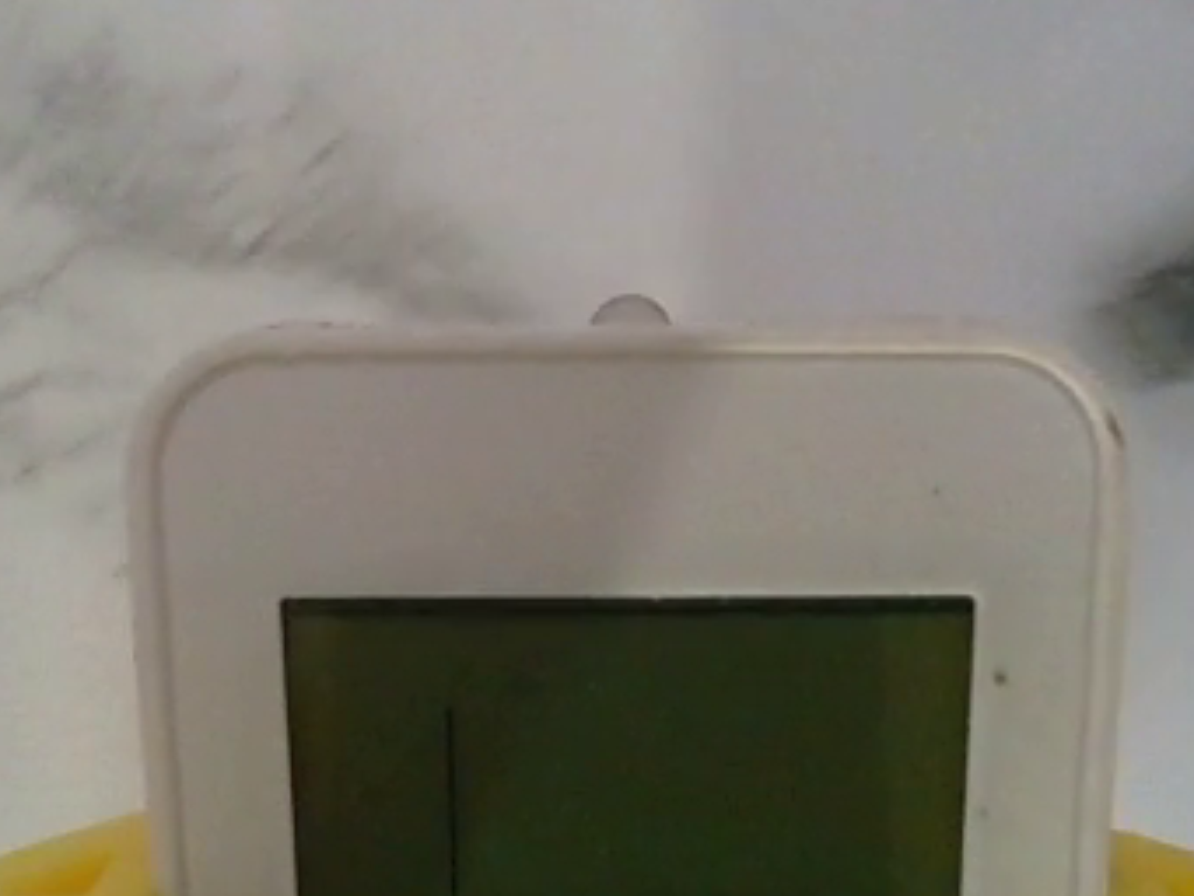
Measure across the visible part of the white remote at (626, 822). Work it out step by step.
Actual size ≈ 5.3 cm
Opposite edges: (152, 822), (1108, 822)
Apparent size = 1108 - 152 = 956 px
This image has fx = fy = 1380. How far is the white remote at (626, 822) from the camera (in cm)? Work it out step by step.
Depth = focal length * actual size / apparent size = 1380 * 5.3 / 956 = 7.7 cm
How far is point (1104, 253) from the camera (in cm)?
13.0
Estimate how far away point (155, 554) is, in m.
0.073
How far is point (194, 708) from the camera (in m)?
0.074
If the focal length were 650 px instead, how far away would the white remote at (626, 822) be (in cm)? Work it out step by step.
Depth = focal length * actual size / apparent size = 650 * 5.3 / 956 = 3.6 cm
